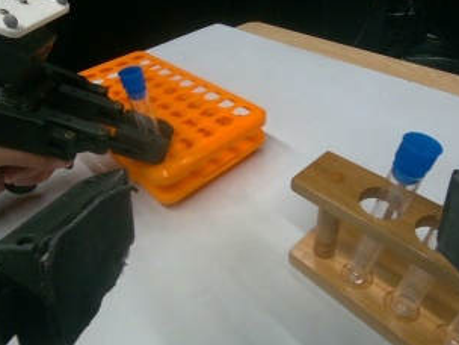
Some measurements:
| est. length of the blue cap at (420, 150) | 2 cm |
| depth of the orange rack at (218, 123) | 30 cm |
